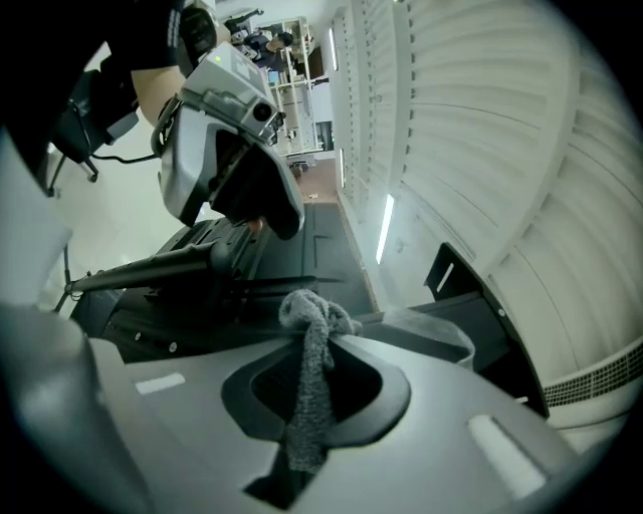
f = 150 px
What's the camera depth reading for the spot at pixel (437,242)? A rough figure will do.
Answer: 1.5 m
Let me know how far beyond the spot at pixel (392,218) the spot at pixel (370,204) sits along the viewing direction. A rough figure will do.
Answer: 1.8 m
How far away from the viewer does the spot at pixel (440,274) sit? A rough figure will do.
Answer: 0.2 m
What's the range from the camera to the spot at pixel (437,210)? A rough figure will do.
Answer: 1.4 m
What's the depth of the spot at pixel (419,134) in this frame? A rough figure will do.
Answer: 1.3 m
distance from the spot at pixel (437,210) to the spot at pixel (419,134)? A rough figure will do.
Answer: 1.0 m
